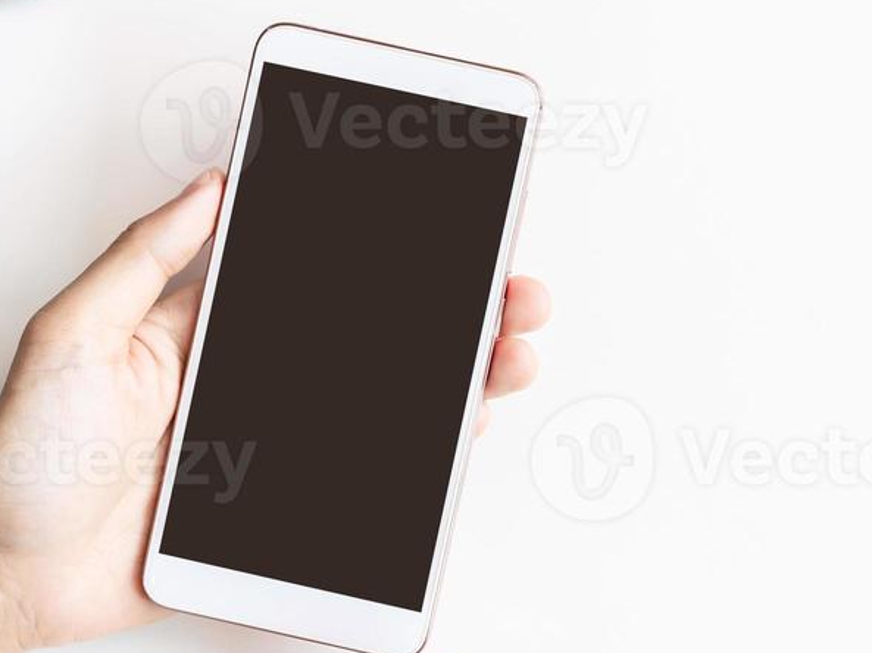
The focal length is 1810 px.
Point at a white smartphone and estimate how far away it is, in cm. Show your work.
Position in the image: (340, 340)
Edge pixels: (280, 628), (405, 50)
Span in pixels = sqrt((405 - 280)^2 + (628 - 50)^2) = 591 px
Real span ≈ 14.7 cm
Distance from the camera = focal length * real span / span in pixels = 1810 * 14.7 / 591 = 45.0 cm
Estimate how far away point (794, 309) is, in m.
0.47
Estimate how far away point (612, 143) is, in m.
0.47
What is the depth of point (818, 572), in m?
0.47
